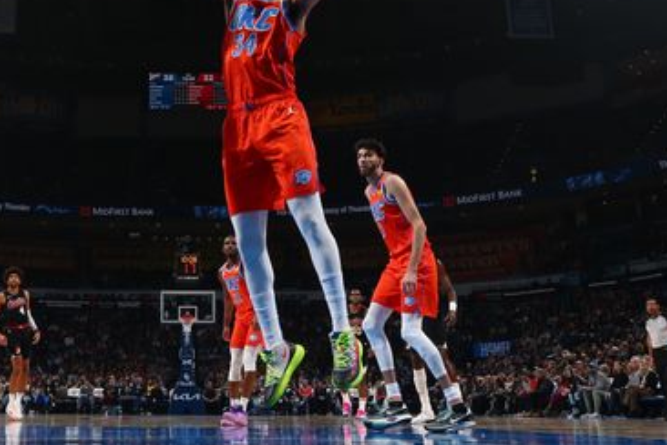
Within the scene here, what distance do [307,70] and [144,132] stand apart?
281 inches

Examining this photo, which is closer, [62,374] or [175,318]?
[175,318]

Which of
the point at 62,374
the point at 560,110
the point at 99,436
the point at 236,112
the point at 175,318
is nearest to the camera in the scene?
the point at 236,112

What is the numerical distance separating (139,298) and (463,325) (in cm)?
1263

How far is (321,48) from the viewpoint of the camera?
33099 millimetres

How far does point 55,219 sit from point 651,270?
21578mm

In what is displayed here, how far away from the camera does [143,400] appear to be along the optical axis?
25826 millimetres

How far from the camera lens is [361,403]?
640 inches

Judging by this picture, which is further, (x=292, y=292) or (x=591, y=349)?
(x=292, y=292)

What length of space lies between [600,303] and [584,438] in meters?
24.9

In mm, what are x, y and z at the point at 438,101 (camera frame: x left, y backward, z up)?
(-4106, -34830, 4939)

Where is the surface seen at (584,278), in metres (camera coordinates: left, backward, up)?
(-8.77, -32.51, -1.87)

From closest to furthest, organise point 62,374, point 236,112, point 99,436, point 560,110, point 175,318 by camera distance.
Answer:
point 236,112, point 99,436, point 175,318, point 62,374, point 560,110

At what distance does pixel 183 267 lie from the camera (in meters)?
19.6

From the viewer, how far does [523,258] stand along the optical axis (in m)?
35.7

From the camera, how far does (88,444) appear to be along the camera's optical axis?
537 centimetres

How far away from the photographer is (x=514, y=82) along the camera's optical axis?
34.5m

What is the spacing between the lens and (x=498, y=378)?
923 inches

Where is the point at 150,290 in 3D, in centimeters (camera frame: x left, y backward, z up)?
(754, -3428, -281)

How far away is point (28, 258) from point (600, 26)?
23.9 metres

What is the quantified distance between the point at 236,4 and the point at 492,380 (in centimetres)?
1957

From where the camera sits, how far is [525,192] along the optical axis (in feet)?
108
